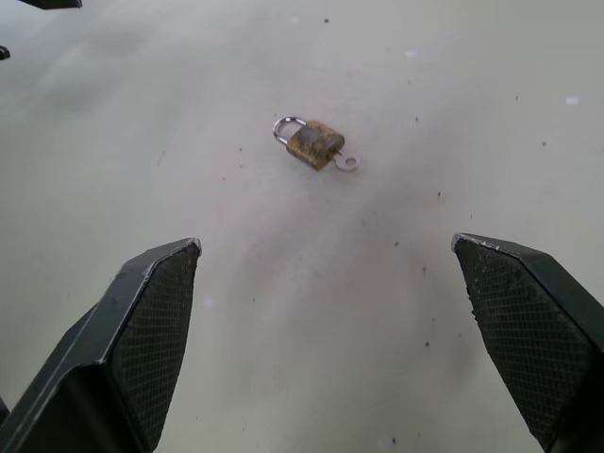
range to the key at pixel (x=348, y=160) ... 19.4 centimeters
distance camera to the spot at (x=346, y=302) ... 15.3 centimeters
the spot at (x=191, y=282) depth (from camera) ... 9.5 centimeters
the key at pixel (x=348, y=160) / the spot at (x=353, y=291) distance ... 7.3 centimeters
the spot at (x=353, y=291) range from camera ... 15.5 centimeters
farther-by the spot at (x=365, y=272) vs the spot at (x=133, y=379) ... 9.7 centimeters
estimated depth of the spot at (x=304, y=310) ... 15.7 centimeters
